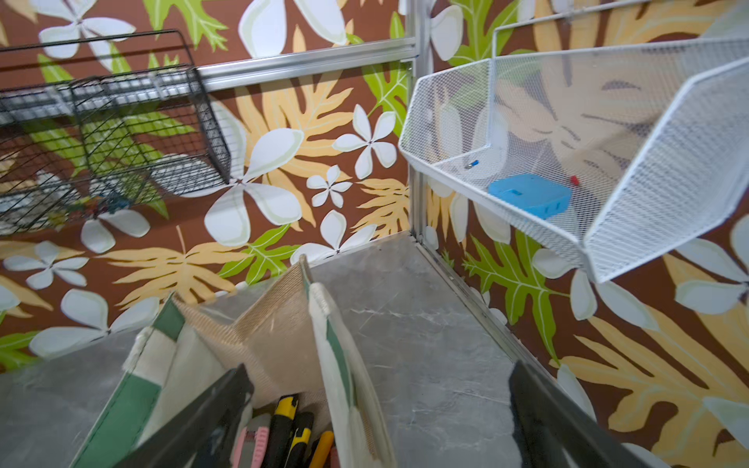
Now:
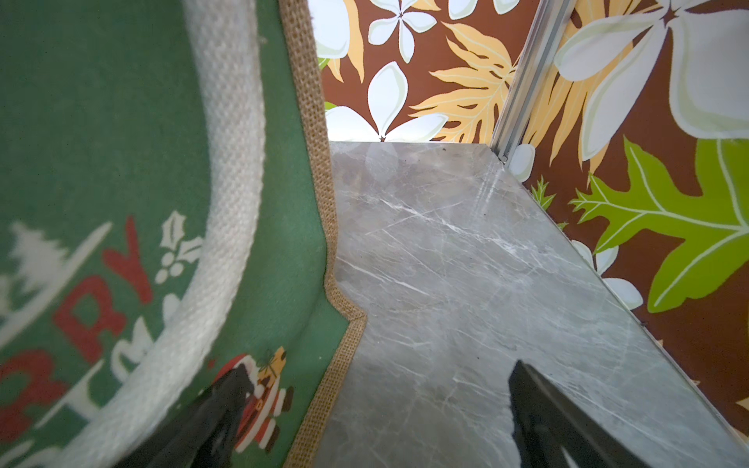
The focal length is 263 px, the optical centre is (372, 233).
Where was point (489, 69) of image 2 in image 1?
[392, 193]
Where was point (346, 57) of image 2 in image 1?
[302, 218]
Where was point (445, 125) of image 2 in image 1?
[376, 229]
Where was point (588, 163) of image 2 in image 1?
[461, 244]
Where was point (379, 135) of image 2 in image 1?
[335, 249]
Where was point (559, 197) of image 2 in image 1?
[456, 261]
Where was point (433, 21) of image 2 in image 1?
[350, 184]
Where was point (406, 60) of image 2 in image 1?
[340, 206]
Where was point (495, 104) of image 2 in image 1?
[403, 207]
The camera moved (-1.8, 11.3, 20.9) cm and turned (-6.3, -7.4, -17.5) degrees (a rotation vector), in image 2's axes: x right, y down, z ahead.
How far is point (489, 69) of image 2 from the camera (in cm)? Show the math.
Same point in image 1: (392, 193)
Lens distortion: small, but non-square pixels can throw off triangulation
Depth ≈ 42.0 cm
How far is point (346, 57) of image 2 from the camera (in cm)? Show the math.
Same point in image 1: (302, 218)
Lens distortion: small, but non-square pixels can throw off triangulation
Depth ≈ 39.2 cm
